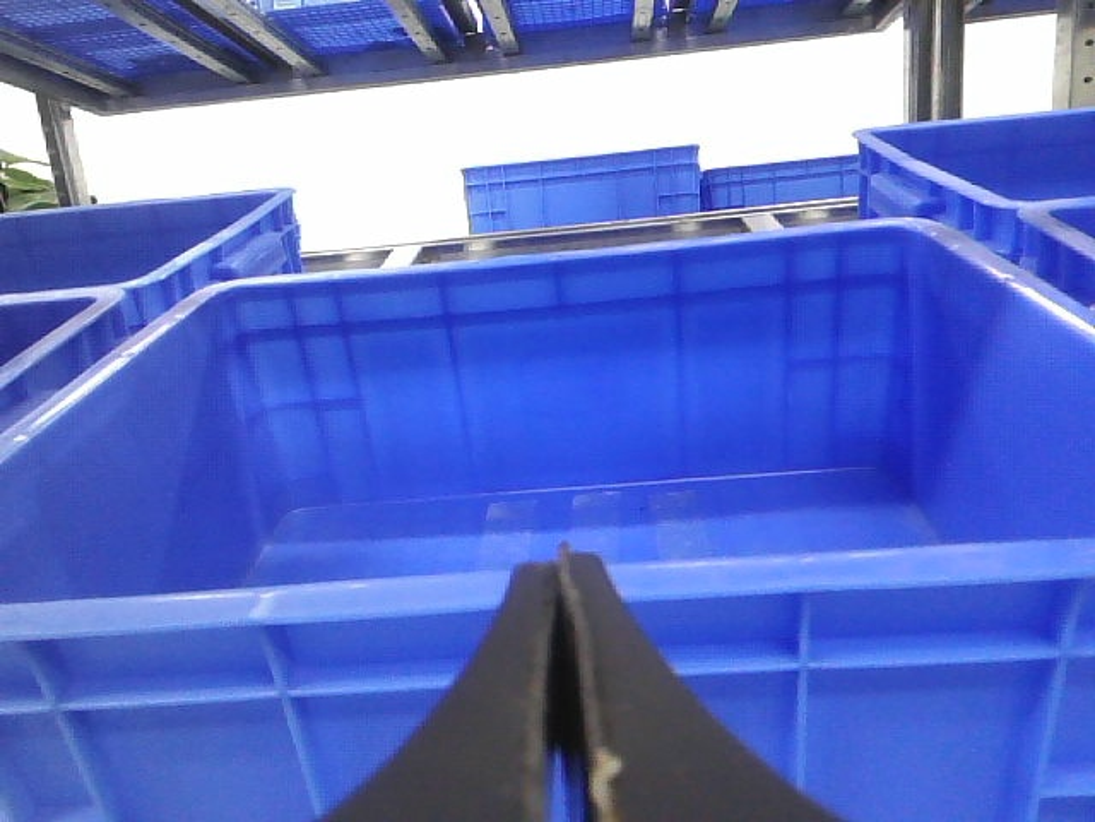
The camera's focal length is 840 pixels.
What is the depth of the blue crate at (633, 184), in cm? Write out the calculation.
Physical size ≈ 41.5 cm
Edges: (468, 202), (699, 178)
Size in pixels = √((699 - 468)² + (202 - 178)²) = 232 px
Distance = focal length · physical size / size in pixels = 840 · 41.5 / 232 = 150.3 cm
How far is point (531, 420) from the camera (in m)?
0.54
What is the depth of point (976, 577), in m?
0.20
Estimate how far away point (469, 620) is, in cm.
21.9
